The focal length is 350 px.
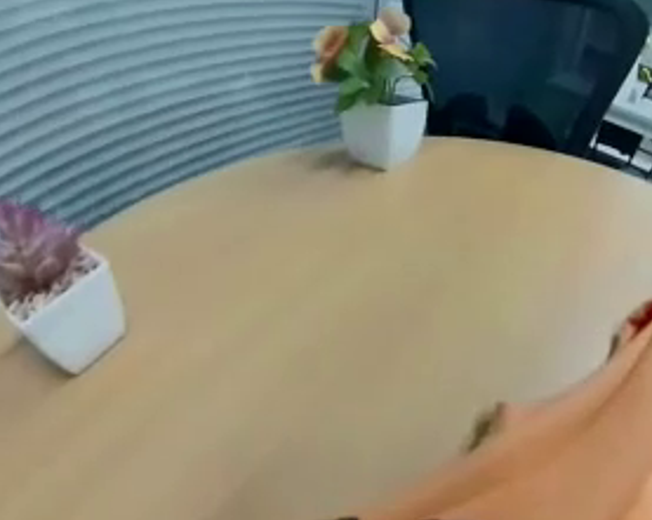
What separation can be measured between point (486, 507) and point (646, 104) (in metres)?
1.98

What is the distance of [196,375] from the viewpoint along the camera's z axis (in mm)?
167

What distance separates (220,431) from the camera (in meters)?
0.14

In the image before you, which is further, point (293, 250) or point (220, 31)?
point (220, 31)

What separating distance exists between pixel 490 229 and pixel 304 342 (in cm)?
18.8

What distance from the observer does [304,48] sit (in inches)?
26.09

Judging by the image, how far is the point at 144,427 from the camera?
0.14 meters

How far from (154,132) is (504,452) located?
0.58 metres

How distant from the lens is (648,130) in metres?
1.04

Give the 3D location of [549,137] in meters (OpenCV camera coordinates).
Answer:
(0.440, -0.272, 0.644)

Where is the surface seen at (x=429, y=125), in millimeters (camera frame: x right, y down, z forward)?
(253, -352, 889)

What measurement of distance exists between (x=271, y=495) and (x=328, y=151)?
38.2 centimetres

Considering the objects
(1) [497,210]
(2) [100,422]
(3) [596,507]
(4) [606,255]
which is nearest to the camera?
(3) [596,507]

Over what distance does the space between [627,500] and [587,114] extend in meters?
0.69

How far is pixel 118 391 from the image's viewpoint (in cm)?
16.0

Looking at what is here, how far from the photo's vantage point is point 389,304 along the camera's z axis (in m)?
0.20

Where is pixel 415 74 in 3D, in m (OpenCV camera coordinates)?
(0.077, -0.177, 0.322)

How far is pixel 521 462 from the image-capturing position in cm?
10.3

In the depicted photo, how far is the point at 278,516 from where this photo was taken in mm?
108

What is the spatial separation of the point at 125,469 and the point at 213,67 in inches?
22.82

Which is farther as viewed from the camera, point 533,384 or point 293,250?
point 293,250

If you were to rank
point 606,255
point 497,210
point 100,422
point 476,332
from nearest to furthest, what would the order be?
point 100,422 → point 476,332 → point 606,255 → point 497,210

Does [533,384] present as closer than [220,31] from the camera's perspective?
Yes
